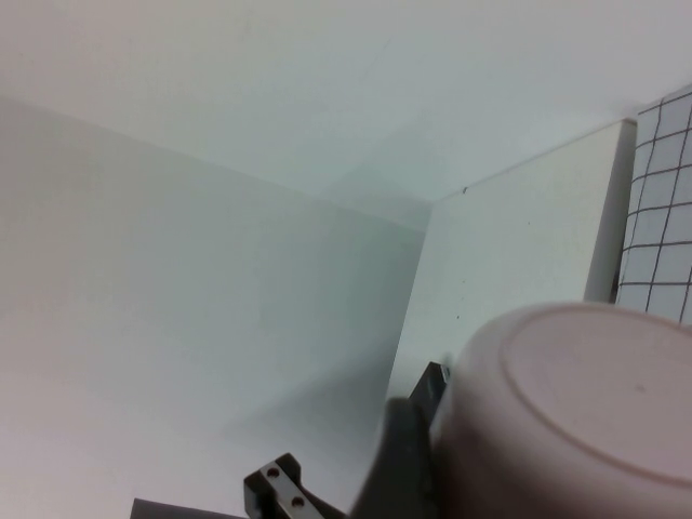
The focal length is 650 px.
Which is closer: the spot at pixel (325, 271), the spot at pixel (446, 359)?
The spot at pixel (446, 359)
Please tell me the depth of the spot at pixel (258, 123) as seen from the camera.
About 1.22m
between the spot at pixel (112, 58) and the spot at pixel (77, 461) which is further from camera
The spot at pixel (77, 461)
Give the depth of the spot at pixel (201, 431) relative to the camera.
About 1.50m
